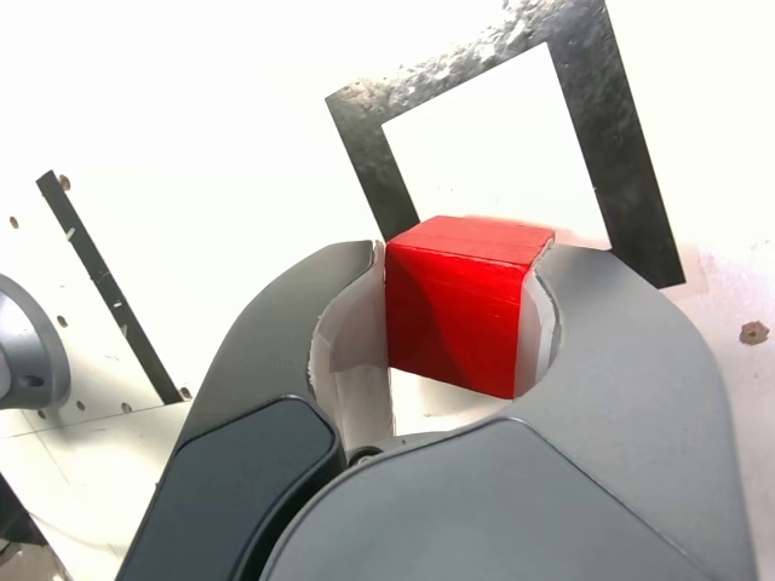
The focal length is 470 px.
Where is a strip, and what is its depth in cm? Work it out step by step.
Location: (103, 285)
Opposite edges: (43, 175), (173, 402)
Size in pixels = sqrt((173 - 43)^2 + (402 - 175)^2) = 262 px
Physical size: about 15.0 cm
Depth = focal length * physical size / size in pixels = 470 * 15.0 / 262 = 26.9 cm
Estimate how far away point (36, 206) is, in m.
0.274
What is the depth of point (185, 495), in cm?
6.3
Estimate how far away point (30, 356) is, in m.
0.311
